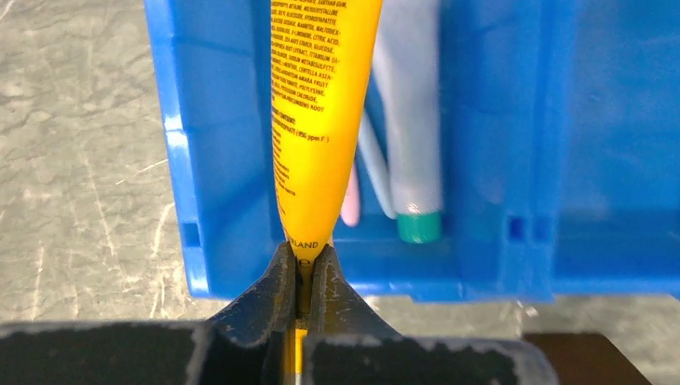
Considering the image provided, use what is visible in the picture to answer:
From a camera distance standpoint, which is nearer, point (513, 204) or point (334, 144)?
point (334, 144)

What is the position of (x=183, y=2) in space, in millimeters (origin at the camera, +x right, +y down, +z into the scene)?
(-65, -79, 166)

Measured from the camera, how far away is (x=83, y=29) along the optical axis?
0.884 feet

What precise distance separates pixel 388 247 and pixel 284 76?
18.0 cm

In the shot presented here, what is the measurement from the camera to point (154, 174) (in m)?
0.292

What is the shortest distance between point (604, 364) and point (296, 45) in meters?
0.289

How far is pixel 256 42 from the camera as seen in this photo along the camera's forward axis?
25.9 centimetres

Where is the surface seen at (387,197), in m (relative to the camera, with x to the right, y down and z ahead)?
(0.031, 0.003, 0.267)

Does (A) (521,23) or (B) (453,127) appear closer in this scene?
(A) (521,23)

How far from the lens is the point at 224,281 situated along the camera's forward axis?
19.8cm

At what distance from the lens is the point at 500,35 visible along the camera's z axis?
0.168m

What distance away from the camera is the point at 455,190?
0.812 ft

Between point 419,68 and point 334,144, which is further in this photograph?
point 419,68

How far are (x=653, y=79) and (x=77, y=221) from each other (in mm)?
412

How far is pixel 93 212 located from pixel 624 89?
0.379 m

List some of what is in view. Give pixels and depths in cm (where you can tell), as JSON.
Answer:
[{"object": "pale toothbrush", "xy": [373, 165], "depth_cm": 26.4}, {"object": "pink toothbrush", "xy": [352, 203]}]

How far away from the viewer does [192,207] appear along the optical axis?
17.6 cm

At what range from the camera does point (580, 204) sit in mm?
275
